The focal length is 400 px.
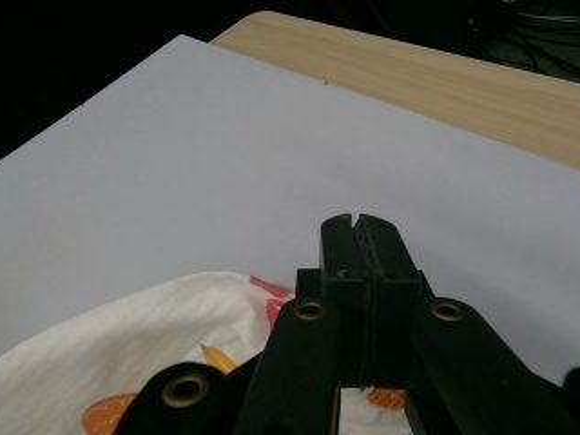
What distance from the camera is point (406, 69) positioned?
320 millimetres

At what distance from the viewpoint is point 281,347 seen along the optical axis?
0.063 m

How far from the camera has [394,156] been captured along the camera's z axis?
237 millimetres

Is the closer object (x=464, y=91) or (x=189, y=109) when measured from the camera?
(x=464, y=91)

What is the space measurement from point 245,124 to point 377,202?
0.418 ft

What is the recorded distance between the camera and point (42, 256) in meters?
0.268

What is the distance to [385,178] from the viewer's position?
22.9 centimetres

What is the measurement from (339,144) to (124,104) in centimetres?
21.5

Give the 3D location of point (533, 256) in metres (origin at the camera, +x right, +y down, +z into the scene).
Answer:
(0.114, 0.018, 0.176)

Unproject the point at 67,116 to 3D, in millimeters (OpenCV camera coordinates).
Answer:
(-203, -93, 373)

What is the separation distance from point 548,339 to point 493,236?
5.3 cm

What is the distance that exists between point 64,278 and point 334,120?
20.0 centimetres

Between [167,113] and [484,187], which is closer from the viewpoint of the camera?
[484,187]

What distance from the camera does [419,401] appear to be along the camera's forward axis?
0.071 meters

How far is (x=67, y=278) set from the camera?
0.250m

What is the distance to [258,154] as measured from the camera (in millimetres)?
272

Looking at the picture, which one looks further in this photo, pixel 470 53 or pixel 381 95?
pixel 470 53

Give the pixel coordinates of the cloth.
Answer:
[113, 354]
